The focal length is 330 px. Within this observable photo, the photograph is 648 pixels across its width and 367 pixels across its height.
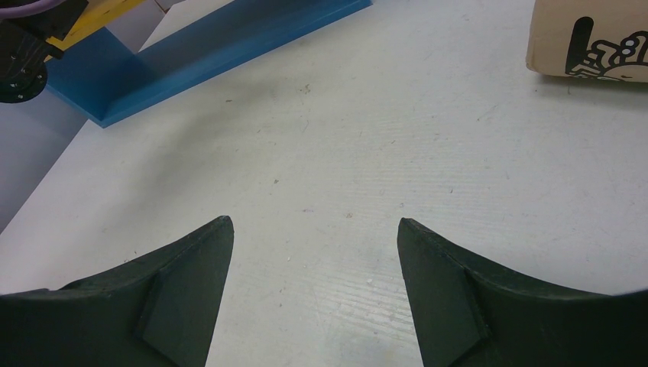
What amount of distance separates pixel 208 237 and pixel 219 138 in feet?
1.061

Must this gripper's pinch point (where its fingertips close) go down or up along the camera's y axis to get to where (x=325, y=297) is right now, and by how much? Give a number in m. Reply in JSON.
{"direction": "down", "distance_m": 0.067}

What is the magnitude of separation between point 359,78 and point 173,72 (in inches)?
14.27

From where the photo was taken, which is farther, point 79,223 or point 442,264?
point 79,223

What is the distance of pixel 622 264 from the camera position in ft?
0.593

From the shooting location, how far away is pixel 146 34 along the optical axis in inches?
31.06

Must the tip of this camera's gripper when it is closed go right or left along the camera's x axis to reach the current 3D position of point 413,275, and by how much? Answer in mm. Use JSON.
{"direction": "right", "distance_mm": 38}

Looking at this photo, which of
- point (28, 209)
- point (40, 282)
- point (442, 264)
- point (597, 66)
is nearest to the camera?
point (442, 264)

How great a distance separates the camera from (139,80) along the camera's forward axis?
604mm

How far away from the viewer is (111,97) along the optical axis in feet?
2.001

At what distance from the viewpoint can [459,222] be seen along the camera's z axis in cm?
23.2

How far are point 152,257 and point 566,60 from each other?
0.878 feet

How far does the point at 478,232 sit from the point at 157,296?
0.205m

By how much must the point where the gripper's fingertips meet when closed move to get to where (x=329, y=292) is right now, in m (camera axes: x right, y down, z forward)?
(0.009, 0.063, 0.098)

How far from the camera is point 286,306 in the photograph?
25.6 cm

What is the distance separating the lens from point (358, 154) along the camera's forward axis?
306 millimetres

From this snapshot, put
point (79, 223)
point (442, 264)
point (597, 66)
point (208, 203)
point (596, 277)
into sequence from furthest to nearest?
point (79, 223) > point (208, 203) > point (597, 66) > point (596, 277) > point (442, 264)

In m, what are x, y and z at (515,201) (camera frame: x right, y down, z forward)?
(0.132, 0.013, 0.223)

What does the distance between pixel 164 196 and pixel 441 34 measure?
0.364 meters

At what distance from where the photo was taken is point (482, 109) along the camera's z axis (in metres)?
0.273

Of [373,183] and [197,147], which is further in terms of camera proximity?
[197,147]

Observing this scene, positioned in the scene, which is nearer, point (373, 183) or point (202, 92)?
point (373, 183)

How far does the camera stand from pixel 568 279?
0.188 m

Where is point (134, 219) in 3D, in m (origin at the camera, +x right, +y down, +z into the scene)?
(-0.231, 0.044, 0.406)

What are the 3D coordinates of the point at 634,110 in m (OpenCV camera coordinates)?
(0.211, -0.049, 0.221)

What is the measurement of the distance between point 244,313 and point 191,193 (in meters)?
0.173

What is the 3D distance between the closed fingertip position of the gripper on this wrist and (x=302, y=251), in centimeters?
13.3
